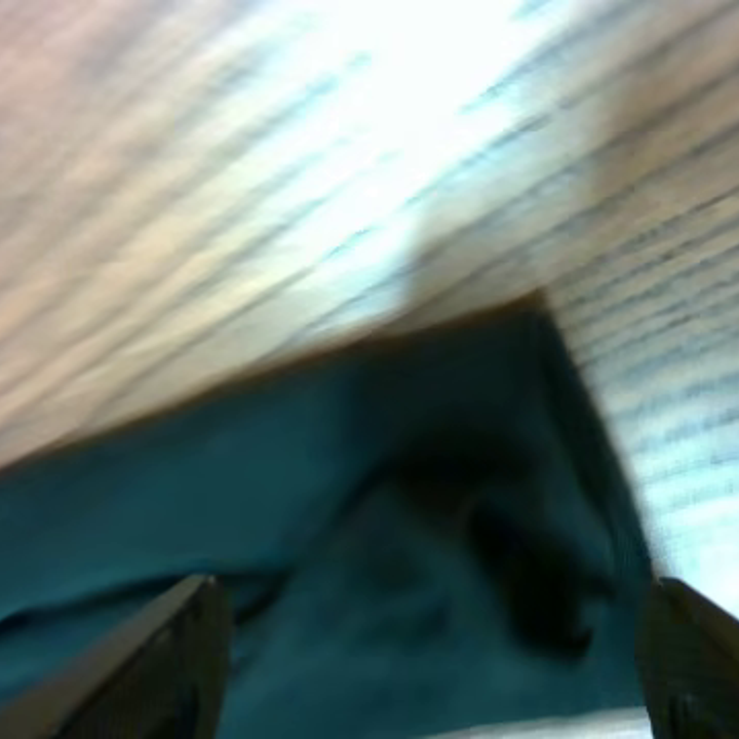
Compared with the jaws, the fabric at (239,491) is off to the left.
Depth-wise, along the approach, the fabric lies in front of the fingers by 0.077 m.
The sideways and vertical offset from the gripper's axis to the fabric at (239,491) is 0.052 m to the left and 0.034 m down.
